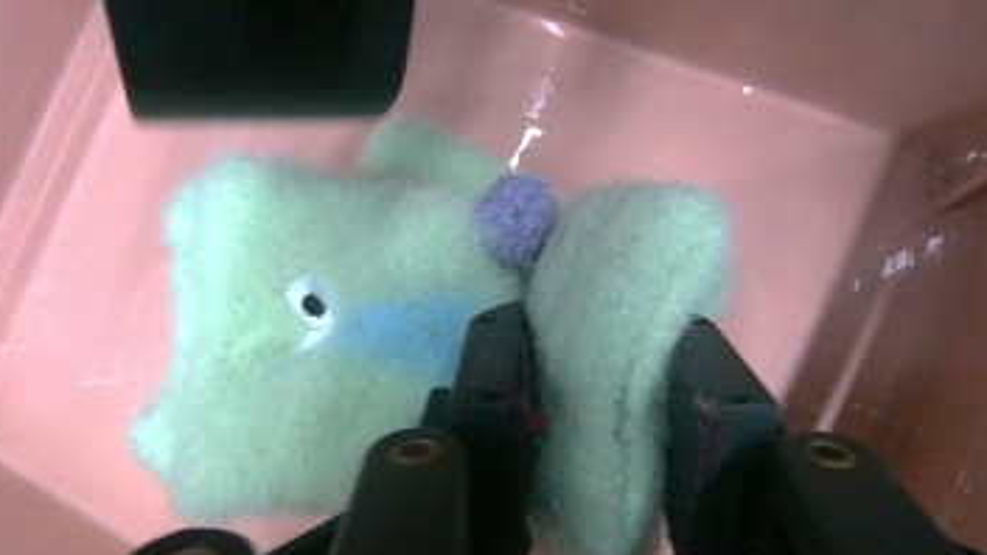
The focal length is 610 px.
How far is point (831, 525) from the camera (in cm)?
5.8
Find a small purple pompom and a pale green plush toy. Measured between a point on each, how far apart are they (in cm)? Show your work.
Small purple pompom: at (517, 220), depth: about 9.1 cm
Pale green plush toy: at (301, 365), depth: about 9.6 cm
Gap across the image: about 4.1 cm
Depth gap = 9.6 - 9.1 = 0.5 cm
Straight-line distance = sqrt(gap across the image^2 + depth gap^2) = sqrt(4.1^2 + 0.5^2) = 4.1 cm
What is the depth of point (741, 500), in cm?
7.5
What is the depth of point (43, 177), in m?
0.181
